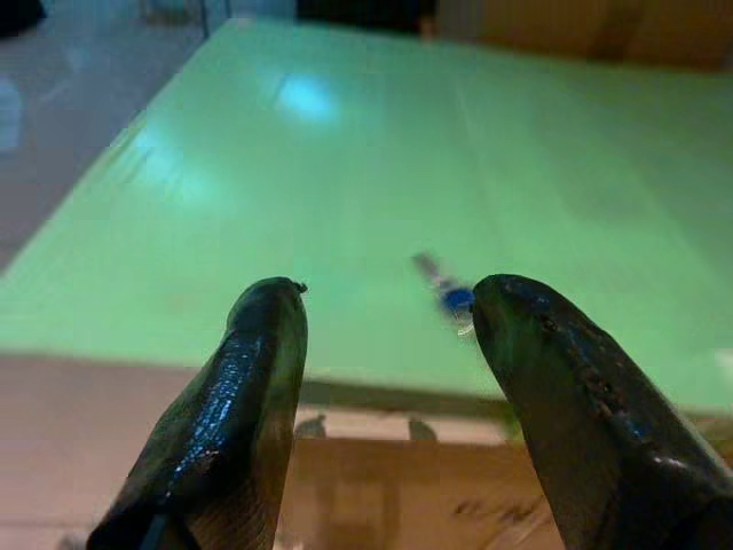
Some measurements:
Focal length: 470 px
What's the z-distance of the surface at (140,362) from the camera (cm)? roughly 18.8 cm
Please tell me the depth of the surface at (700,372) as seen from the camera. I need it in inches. roughly 8.8 in
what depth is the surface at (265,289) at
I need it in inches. roughly 3.5 in
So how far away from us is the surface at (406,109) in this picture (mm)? roughly 397 mm
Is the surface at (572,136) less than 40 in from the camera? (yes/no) yes
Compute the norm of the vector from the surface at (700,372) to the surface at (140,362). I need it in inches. roughly 10.1 in
